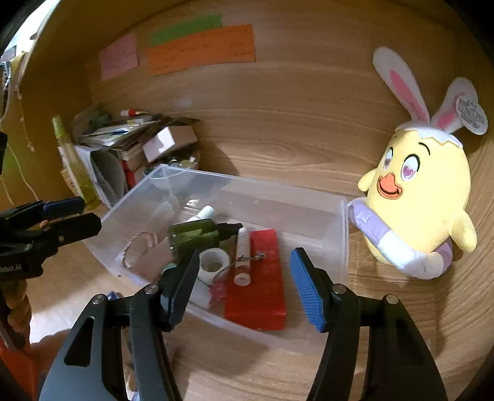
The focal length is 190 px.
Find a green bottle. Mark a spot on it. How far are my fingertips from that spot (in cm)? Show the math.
Where the fingertips would meet: at (245, 256), depth ≈ 12.9 cm
Green bottle: at (203, 234), depth ≈ 20.9 cm
Forward = object depth − fingertip depth = 20.9 − 12.9 = 8.0 cm
Right of the fingertips ≈ -4.6 cm
Down from the fingertips ≈ -0.3 cm
Straight-line distance = √(forward² + right² + down²) = √(8.0² + (-4.6)² + (-0.3)²) = 9.2 cm
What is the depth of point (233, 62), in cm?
22.9
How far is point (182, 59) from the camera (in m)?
0.242
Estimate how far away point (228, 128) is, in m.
0.307
